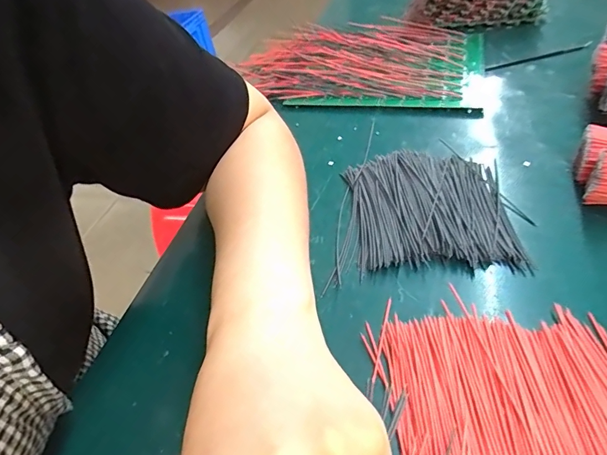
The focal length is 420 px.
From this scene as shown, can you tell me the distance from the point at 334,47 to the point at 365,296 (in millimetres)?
381

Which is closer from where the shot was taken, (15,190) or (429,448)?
(15,190)

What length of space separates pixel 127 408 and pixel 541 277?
270mm

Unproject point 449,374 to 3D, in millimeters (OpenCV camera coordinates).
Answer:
(78, 78, 223)

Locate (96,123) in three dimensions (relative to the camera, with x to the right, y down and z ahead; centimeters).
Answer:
(-9.9, -5.0, 20.0)

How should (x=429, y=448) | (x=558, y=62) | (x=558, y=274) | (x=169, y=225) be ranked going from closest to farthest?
1. (x=429, y=448)
2. (x=558, y=274)
3. (x=558, y=62)
4. (x=169, y=225)

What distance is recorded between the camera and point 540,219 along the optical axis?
1.009ft

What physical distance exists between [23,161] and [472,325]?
0.238 meters

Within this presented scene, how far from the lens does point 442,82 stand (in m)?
0.456

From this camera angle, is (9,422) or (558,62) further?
(558,62)

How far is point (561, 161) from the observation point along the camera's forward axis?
13.86 inches

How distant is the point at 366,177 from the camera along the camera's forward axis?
35.7 cm

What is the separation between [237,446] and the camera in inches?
4.72

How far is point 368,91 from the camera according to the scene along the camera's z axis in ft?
1.503

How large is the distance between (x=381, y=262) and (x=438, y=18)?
43.8 centimetres

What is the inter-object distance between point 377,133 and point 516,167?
129mm

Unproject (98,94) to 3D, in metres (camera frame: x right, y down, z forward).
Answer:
(-0.096, -0.062, 0.196)

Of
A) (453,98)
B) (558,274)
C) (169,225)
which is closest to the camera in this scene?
(558,274)

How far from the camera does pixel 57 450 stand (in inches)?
9.22

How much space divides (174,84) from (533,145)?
0.310 metres

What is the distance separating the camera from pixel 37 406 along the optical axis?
18.9 cm

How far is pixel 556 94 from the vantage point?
0.435 m

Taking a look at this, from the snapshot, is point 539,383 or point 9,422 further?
point 539,383
